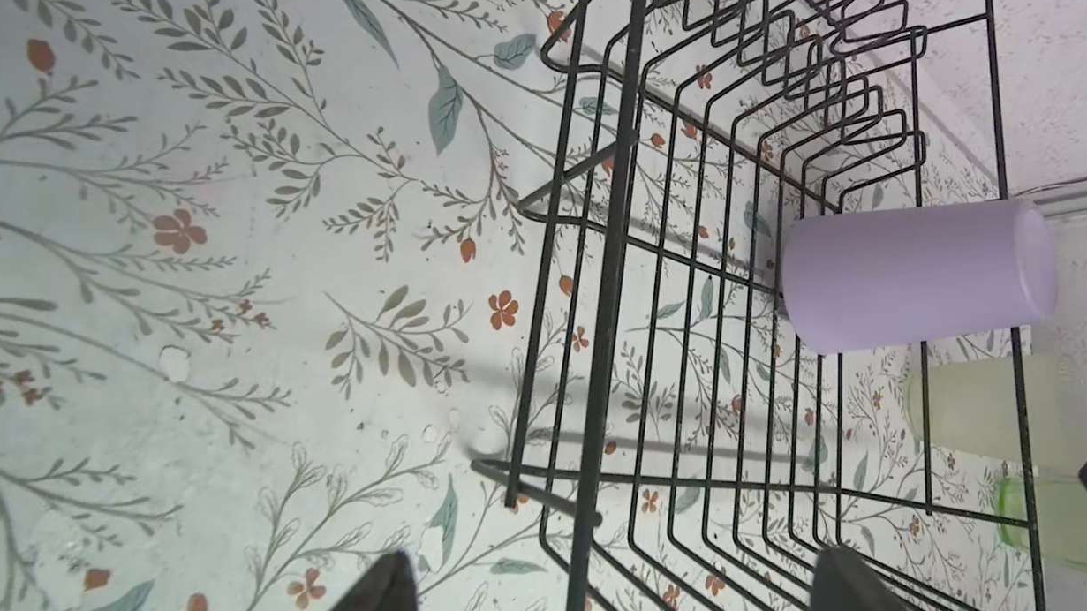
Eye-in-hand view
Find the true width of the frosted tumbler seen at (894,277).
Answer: The frosted tumbler seen at (894,277) measures 73 mm across.
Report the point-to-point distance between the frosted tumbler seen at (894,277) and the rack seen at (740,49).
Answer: The direct distance between the frosted tumbler seen at (894,277) and the rack seen at (740,49) works out to 175 mm.
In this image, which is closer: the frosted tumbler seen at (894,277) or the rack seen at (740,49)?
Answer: Between the frosted tumbler seen at (894,277) and the rack seen at (740,49), the lens is nearest to the frosted tumbler.
